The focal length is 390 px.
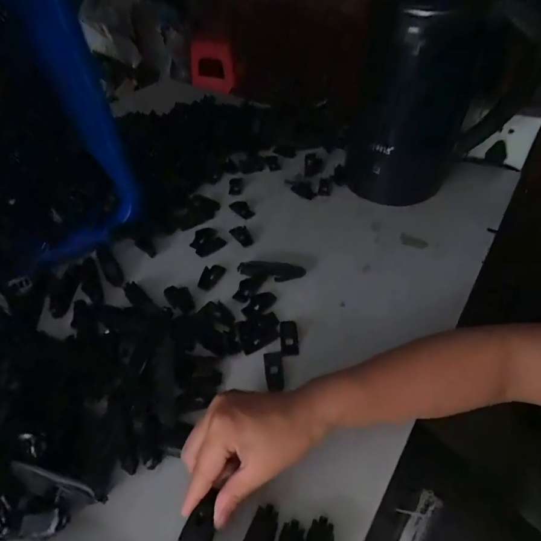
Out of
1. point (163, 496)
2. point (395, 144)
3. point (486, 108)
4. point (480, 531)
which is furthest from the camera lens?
point (395, 144)

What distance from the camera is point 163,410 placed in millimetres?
365

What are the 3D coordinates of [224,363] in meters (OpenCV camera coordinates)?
(-0.048, 0.095, 0.401)

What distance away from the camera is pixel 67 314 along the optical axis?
44.5cm

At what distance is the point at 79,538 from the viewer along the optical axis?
29.3 centimetres

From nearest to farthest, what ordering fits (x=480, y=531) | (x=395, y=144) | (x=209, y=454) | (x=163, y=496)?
(x=209, y=454) → (x=163, y=496) → (x=480, y=531) → (x=395, y=144)

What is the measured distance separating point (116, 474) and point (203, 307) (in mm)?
185

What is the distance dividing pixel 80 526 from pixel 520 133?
74.5 cm

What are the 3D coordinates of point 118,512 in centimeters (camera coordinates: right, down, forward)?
(-12.0, 19.1, 30.8)

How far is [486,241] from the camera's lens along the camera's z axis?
528 mm

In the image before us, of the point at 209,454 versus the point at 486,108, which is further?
the point at 486,108

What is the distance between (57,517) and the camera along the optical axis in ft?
0.924

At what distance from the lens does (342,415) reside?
0.307 metres

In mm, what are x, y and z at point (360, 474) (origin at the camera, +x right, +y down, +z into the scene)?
(75, 170, 326)

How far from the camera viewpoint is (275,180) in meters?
0.631

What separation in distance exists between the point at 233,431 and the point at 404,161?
43.7 cm

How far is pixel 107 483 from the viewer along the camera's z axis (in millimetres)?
320

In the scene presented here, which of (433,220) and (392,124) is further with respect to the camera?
(433,220)

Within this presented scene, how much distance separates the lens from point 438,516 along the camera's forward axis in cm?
39.0

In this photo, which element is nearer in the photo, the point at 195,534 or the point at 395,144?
the point at 195,534

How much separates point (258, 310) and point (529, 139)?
1.722 feet

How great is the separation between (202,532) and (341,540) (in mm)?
106

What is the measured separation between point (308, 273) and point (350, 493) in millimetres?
242
